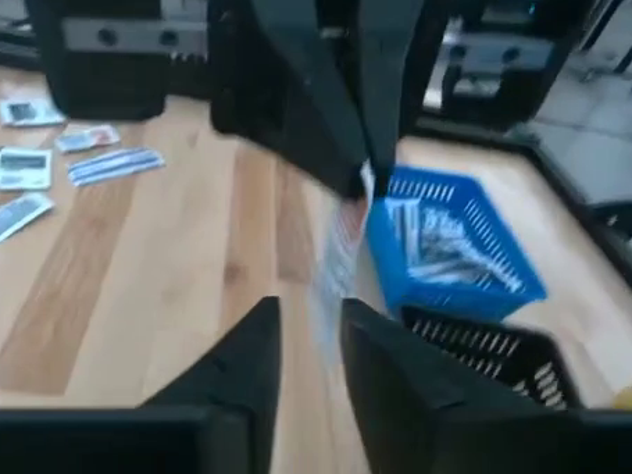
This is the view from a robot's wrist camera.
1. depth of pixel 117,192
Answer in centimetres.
39.1
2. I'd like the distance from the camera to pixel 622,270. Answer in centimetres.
49.4
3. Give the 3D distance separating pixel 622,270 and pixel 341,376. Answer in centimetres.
35.1
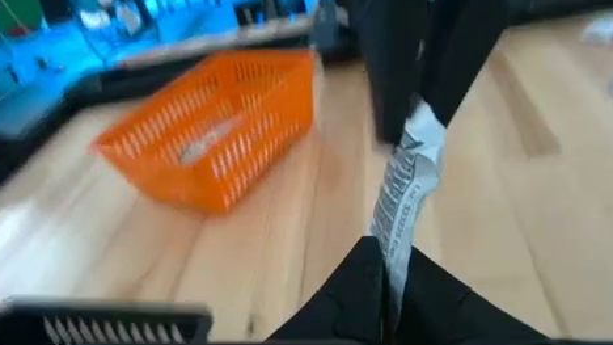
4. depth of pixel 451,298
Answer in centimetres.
6.9
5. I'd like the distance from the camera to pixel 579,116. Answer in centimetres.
29.0
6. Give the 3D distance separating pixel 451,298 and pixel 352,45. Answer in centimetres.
41.2
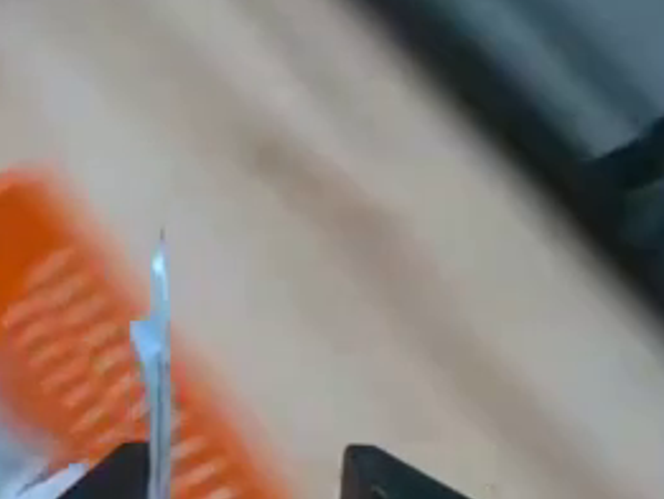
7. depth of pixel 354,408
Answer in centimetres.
26.4
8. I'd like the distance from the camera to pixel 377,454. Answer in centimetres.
10.3
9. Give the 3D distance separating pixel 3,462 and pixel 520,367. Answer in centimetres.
18.2
